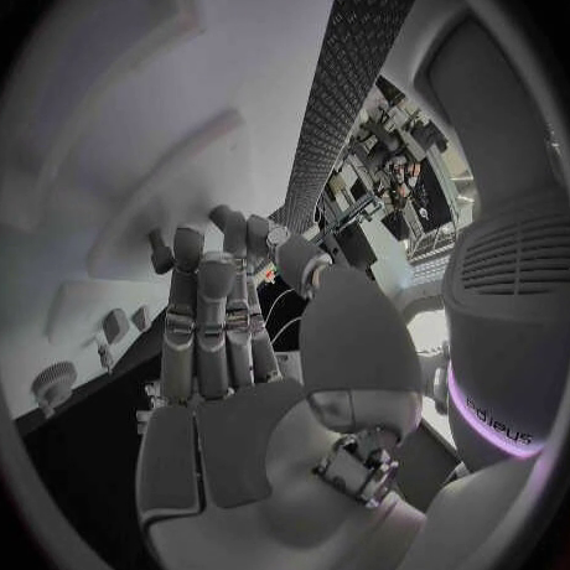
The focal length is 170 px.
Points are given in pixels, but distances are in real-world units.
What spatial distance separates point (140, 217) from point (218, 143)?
52mm

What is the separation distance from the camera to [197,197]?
3.62 inches

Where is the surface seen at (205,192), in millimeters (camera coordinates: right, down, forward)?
(-51, -48, 93)

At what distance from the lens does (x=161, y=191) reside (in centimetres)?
6.5

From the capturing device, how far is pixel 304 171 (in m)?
0.19

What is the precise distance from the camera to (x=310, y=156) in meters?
0.17

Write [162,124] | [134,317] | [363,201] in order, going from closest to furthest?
[162,124] → [134,317] → [363,201]

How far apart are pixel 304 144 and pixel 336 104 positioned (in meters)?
0.04

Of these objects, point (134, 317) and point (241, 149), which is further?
point (134, 317)

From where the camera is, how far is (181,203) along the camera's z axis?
0.08 meters

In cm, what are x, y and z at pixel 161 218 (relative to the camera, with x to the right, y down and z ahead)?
(-7.3, -3.1, 7.9)

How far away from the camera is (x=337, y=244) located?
122.6cm

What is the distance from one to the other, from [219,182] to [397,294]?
4292 millimetres

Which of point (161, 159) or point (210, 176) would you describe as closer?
point (161, 159)

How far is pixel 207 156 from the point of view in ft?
0.23

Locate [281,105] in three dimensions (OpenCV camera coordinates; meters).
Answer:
(-0.001, -0.082, 0.074)

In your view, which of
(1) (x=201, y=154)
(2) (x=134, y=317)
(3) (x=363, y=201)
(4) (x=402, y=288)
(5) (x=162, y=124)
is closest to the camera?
(5) (x=162, y=124)

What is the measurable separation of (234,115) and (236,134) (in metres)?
0.01

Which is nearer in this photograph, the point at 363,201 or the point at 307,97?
the point at 307,97

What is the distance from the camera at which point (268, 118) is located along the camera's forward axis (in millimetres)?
77

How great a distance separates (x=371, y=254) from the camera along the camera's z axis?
1.22 m

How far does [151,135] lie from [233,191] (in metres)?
0.08
